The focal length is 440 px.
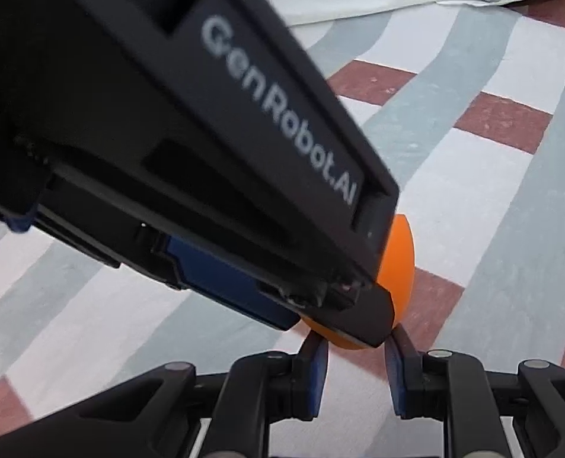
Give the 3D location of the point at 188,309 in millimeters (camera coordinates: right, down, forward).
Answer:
(-55, 46, 249)

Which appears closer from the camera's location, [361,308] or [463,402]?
[463,402]

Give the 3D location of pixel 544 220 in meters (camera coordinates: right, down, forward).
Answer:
(0.163, -0.006, 0.242)

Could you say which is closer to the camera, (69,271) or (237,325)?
(237,325)

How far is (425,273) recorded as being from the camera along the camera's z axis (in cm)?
23.5

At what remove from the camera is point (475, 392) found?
0.08 metres

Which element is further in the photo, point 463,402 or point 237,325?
point 237,325

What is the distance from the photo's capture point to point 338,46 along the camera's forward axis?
0.44m

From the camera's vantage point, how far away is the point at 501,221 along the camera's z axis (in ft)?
0.81

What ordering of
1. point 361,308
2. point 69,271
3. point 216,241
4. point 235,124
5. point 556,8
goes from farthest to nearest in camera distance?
point 556,8 > point 69,271 > point 361,308 > point 216,241 > point 235,124

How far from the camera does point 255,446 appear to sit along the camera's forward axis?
0.06m

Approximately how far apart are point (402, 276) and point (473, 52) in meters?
0.34

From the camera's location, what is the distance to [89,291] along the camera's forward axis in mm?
272

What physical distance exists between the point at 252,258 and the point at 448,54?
0.41 metres

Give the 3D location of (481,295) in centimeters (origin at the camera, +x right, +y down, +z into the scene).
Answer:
(10.6, 3.6, 21.7)

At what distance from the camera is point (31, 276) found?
0.963ft

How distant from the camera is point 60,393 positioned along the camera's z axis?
0.734 ft

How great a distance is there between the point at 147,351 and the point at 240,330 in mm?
56

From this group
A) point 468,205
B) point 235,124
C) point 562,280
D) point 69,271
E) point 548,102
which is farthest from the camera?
point 548,102

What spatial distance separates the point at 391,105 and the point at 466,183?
4.37 inches

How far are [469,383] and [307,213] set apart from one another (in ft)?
0.18

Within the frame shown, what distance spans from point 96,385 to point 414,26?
44.0 centimetres

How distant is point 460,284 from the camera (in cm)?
22.5
